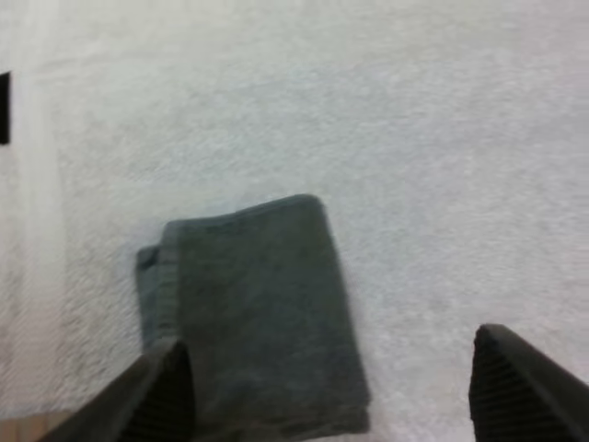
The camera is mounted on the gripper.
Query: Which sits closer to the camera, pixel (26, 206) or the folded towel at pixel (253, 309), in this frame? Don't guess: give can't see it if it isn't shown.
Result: The folded towel at pixel (253, 309).
